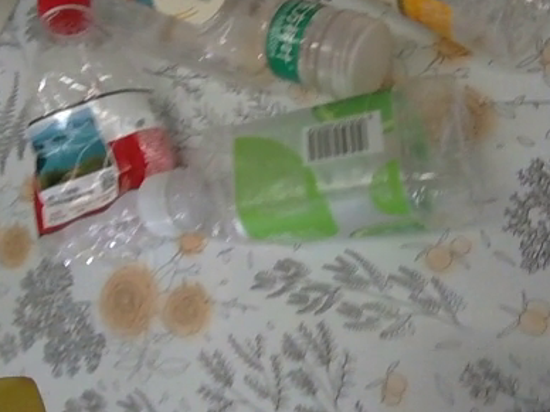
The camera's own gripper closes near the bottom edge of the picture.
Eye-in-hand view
**Estimate the distance from the fingertips to the white-and-green-labelled bottle near (238, 23). Tell me briefly.**
0.21 meters in a straight line.

**Can you tell me the distance from the gripper's fingers to the green-labelled bottle near (325, 170)? Answer in a sentence.**
It's 0.13 meters.

**Need to know: does aligning with the red-capped bottle near (90, 170) require a leftward move of the jaws? Yes or no?**
Yes.

